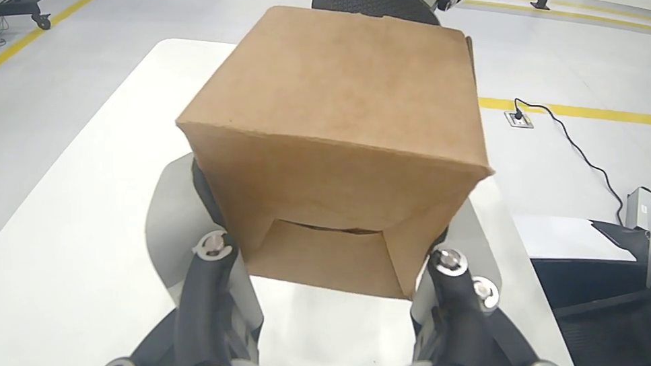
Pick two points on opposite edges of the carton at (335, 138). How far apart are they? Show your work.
Real size ≈ 10.5 cm
Endpoints: (312, 284), (356, 15)
Size in the image = √((356 - 312)² + (284 - 15)²) = 273 px
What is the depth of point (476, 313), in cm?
7.7
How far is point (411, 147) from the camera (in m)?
0.08
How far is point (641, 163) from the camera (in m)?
1.47
